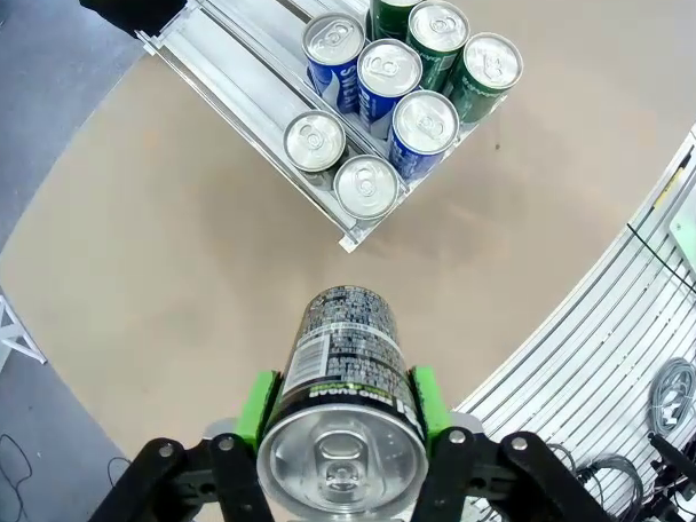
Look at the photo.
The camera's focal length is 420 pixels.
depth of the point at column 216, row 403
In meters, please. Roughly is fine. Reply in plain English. From the lens, the point at column 216, row 403 is about 0.47m away.
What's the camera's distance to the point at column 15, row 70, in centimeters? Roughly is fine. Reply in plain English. The point at column 15, row 70 has a depth from the camera of 135cm.
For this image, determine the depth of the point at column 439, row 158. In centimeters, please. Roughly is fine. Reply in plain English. From the viewpoint of this photo, the point at column 439, row 158 is 34cm away.
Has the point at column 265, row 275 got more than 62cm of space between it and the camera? No.
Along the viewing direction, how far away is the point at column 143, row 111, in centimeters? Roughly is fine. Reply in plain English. The point at column 143, row 111 lies at roughly 45cm from the camera.
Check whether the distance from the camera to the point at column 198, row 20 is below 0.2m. No.
